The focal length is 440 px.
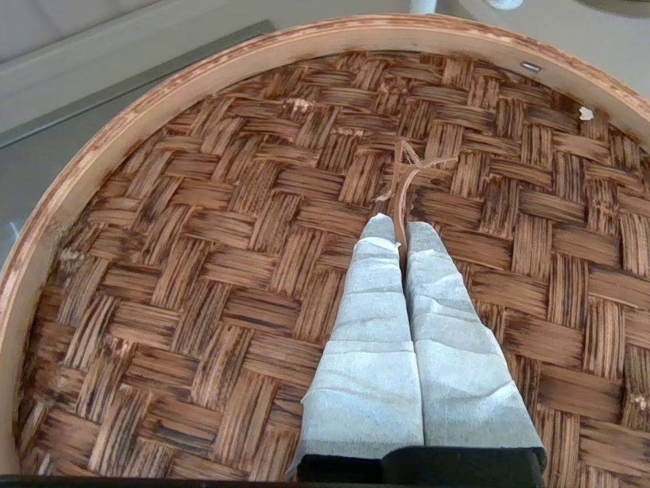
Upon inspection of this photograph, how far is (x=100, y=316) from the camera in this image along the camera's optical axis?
0.517ft

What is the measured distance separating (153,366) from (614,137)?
0.196 metres

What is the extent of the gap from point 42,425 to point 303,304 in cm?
8.9

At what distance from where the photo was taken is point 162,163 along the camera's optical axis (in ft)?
0.602

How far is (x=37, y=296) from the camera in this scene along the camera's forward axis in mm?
160

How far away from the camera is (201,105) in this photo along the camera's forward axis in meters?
0.194

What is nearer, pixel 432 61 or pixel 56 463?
pixel 56 463

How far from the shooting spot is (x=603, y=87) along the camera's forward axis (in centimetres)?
17.0

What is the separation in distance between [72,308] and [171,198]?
52 mm

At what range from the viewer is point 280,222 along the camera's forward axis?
0.167 meters

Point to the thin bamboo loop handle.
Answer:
(407,177)

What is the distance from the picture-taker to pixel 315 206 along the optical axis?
0.168m

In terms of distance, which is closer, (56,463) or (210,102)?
(56,463)

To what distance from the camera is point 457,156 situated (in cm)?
17.4

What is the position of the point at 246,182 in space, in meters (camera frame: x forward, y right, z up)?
(0.176, -0.030, 0.024)

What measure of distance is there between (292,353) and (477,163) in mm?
102

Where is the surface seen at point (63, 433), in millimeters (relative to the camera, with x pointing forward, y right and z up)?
(143, -81, -59)
